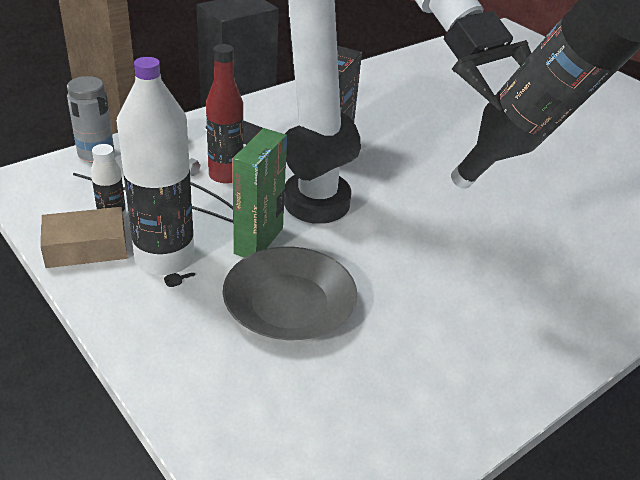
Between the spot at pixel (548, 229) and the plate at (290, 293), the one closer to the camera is the plate at (290, 293).
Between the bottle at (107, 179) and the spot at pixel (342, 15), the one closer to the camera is the bottle at (107, 179).
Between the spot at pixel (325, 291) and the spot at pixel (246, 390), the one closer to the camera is the spot at pixel (246, 390).
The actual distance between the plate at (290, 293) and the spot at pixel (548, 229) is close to 45.8 cm.
